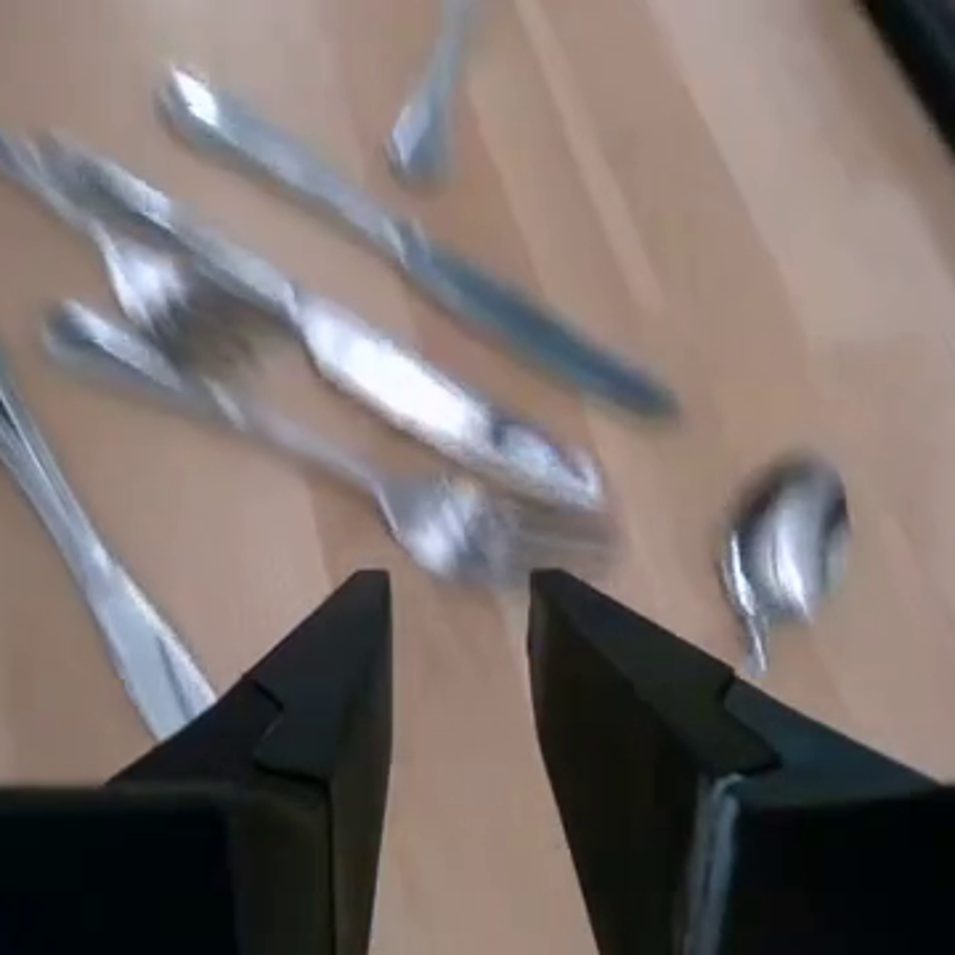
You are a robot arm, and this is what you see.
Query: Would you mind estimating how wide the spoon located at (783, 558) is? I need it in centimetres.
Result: 3.7
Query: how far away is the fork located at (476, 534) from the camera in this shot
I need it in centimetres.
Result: 26.3
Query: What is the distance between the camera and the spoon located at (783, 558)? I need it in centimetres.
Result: 27.0
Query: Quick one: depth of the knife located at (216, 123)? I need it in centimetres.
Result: 31.1
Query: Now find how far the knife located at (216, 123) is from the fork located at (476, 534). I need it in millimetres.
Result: 176
